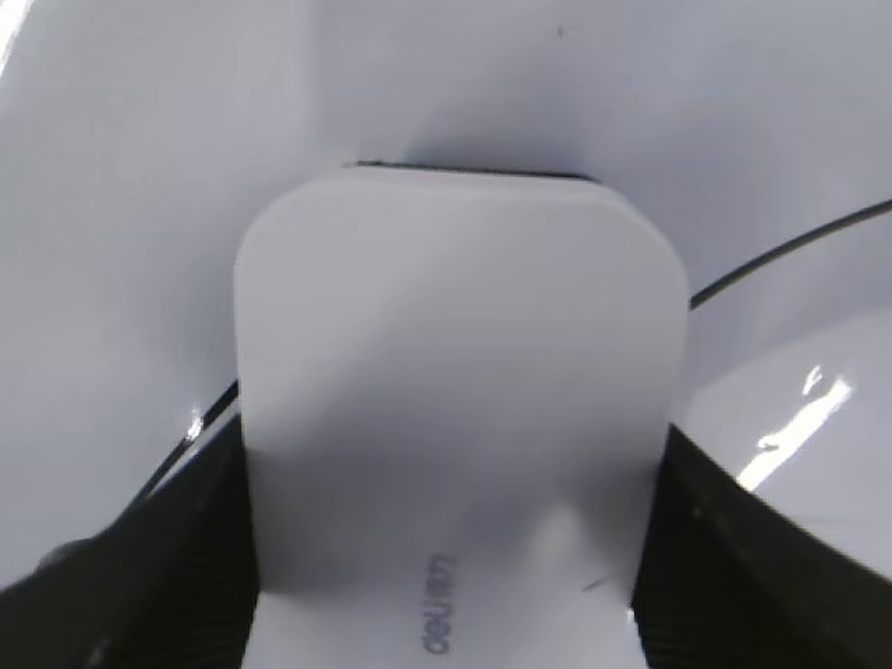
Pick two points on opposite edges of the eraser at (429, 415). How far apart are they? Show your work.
True size ≈ 6.1 cm
Edge pixels: (241, 415), (668, 415)
Size in pixels = 668 - 241 = 427 px
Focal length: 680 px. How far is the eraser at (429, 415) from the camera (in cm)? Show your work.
Distance from the camera = focal length × true size / size in pixels = 680 × 6.1 / 427 = 9.7 cm
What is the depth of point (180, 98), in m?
0.126
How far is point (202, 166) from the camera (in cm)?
13.0
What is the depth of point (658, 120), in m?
0.121
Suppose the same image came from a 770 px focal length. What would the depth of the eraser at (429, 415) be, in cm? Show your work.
Distance from the camera = focal length × true size / size in pixels = 770 × 6.1 / 427 = 11.0 cm
